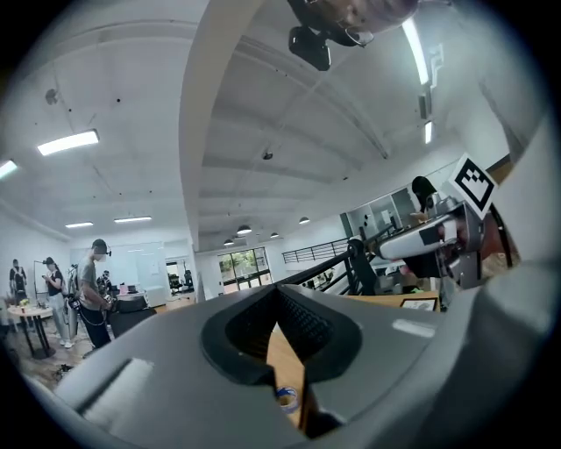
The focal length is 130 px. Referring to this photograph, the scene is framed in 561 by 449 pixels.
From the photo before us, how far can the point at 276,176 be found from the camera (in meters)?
4.269

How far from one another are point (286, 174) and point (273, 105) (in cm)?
239.2

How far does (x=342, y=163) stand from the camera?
4.343 m

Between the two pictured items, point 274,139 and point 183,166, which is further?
point 274,139

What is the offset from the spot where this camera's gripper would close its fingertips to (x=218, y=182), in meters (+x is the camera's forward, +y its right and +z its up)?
(3.647, -1.918, 1.302)

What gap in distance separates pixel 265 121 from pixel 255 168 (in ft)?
4.917

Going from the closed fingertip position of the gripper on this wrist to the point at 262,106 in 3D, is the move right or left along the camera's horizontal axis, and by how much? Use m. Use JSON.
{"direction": "left", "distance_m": 0.342}

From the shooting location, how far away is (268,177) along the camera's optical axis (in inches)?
165.25

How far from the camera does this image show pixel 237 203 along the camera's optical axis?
5.231 meters

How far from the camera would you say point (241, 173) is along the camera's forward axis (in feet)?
12.024

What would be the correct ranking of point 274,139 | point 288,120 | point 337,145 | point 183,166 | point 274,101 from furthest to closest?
point 337,145
point 274,139
point 288,120
point 274,101
point 183,166

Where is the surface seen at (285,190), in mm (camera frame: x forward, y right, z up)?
(5348, 178, 1349)

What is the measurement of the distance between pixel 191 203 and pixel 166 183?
8.051 ft

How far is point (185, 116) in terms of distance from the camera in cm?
61.3

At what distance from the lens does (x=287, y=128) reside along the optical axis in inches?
100.58

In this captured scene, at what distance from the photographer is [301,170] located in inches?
169.92

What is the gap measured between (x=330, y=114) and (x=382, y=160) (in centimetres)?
351.3

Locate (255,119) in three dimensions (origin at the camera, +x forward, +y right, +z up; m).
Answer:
(2.175, -0.496, 2.027)

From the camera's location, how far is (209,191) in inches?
159.11

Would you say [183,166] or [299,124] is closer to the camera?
[183,166]

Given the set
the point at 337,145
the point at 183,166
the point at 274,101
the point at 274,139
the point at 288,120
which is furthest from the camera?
the point at 337,145

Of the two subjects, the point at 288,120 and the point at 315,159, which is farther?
the point at 315,159

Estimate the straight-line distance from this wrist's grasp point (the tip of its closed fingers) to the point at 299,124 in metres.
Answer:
3.282

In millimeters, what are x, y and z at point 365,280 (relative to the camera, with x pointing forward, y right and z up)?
(1069, 790, -534)

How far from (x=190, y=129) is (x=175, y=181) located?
3356 mm

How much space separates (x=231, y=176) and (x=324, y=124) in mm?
2859
